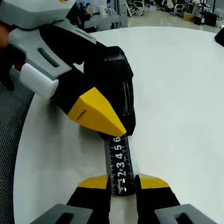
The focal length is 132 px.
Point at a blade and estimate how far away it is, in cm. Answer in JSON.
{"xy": [119, 159], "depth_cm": 11.9}
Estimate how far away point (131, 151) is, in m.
0.143
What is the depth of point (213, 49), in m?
0.296
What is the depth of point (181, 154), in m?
0.134
